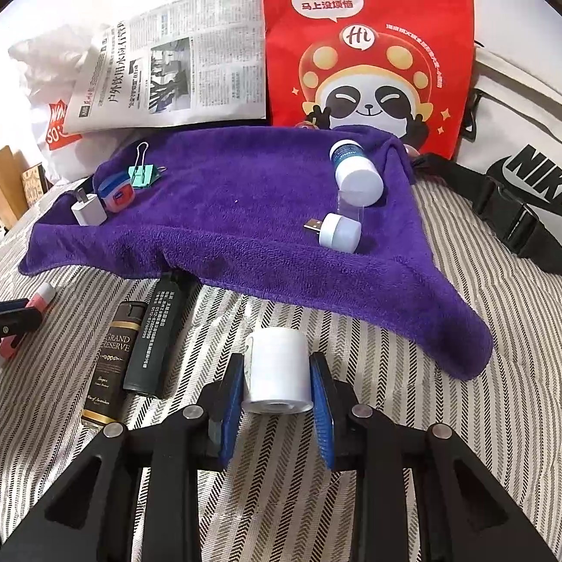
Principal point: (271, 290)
Input: Relative to the camera, what is the 3D location of the white tape roll? Give three values in cm along the axes x right, y up, z forward.
Output: 0.0, -2.8, 9.8
